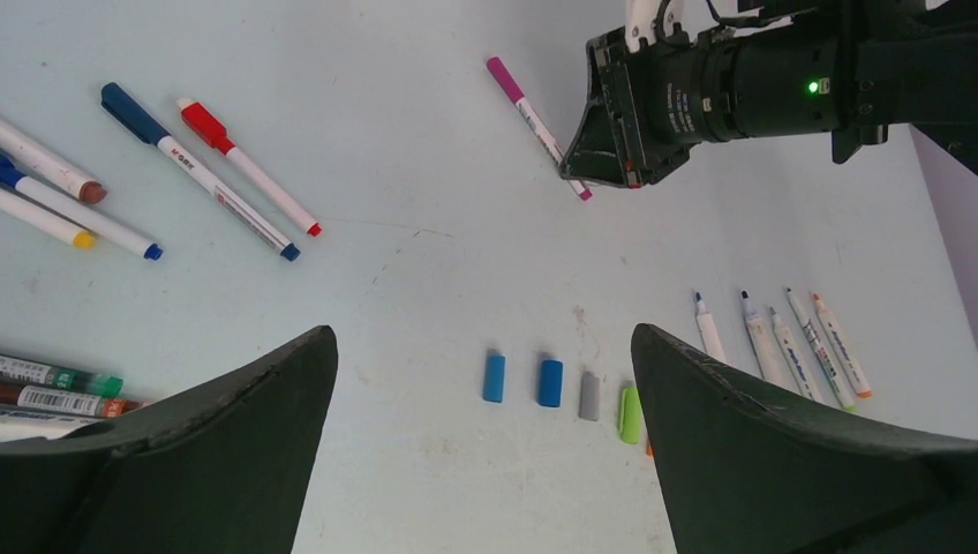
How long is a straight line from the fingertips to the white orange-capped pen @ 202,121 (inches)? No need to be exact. About 10 inches
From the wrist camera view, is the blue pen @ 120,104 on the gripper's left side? Yes
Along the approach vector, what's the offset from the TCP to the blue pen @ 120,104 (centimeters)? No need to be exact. About 17 centimeters
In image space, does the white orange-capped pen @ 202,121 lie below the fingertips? No
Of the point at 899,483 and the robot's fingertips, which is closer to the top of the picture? The robot's fingertips
